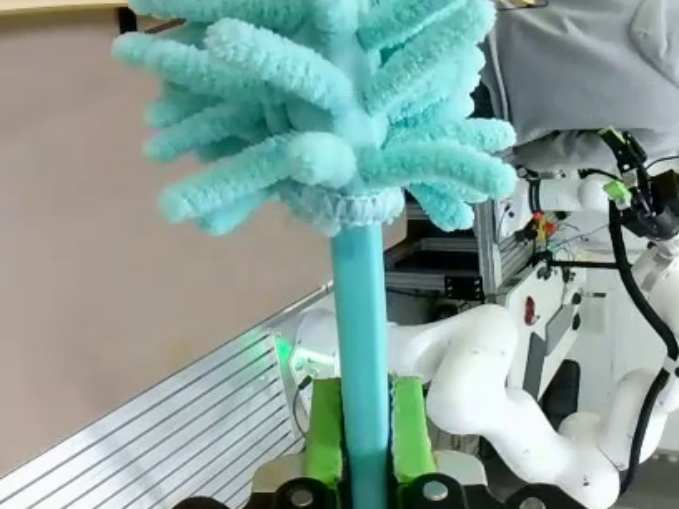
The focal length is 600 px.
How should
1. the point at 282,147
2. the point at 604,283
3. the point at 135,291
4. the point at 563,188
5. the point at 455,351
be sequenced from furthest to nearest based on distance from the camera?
the point at 604,283 → the point at 563,188 → the point at 455,351 → the point at 135,291 → the point at 282,147

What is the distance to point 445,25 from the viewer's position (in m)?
0.100

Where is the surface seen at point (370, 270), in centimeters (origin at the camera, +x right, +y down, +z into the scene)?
(0.6, 0.3, 11.6)

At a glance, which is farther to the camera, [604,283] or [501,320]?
[604,283]

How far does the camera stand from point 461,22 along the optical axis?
0.100 metres

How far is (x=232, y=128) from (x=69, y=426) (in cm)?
58.8

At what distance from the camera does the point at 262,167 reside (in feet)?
0.327

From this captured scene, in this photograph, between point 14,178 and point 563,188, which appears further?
point 563,188

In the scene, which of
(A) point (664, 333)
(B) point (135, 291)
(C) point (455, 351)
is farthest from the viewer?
(C) point (455, 351)

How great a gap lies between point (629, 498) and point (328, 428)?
398.1cm

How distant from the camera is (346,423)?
0.122 metres

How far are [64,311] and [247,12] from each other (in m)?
0.564

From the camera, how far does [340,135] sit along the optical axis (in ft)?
0.330

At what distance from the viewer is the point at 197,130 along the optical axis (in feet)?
0.352

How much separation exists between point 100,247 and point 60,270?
0.055m

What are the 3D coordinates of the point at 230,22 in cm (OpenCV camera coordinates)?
(-1.7, -3.5, 8.6)

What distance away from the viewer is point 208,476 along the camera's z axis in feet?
3.155

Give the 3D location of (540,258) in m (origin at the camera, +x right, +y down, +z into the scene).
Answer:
(0.836, 0.015, 2.432)

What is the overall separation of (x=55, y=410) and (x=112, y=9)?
1.430 ft

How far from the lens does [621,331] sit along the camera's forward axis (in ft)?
10.969

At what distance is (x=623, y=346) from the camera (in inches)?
132.96

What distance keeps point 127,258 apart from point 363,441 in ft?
1.919

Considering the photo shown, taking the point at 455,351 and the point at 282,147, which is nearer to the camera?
the point at 282,147
